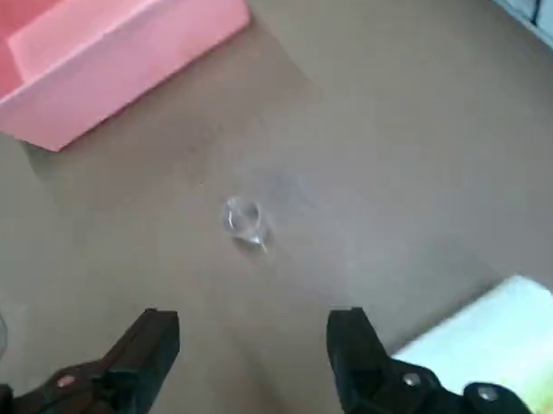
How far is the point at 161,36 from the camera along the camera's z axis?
1.225ft

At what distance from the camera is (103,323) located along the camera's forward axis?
14.54 inches

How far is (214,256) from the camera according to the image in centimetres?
36.4

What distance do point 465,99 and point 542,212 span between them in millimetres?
131

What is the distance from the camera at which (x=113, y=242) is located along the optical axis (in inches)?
15.39

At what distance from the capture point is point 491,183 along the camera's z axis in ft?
1.076

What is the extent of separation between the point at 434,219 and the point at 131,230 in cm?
31.8

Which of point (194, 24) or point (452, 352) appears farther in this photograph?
point (194, 24)

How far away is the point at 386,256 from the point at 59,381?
288mm

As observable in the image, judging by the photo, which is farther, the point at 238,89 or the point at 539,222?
the point at 238,89

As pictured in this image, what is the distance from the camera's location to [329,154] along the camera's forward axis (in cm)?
36.7

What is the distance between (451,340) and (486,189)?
0.153 m

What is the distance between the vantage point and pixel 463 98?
0.353 metres

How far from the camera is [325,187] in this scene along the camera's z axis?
359 millimetres

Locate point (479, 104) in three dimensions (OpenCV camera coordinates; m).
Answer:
(0.204, -0.104, 0.349)

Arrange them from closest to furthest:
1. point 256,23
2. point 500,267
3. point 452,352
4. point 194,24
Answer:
point 452,352, point 500,267, point 194,24, point 256,23

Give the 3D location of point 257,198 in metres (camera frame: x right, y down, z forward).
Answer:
(-0.020, -0.009, 0.371)

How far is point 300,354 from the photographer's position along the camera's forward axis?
0.323 meters

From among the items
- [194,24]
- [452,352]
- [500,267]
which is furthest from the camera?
[194,24]

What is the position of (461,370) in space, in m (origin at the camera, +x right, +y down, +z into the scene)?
(0.128, 0.113, 0.240)

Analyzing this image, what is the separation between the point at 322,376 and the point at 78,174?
360 millimetres

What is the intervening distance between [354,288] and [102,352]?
0.875ft

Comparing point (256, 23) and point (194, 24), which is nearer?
point (194, 24)
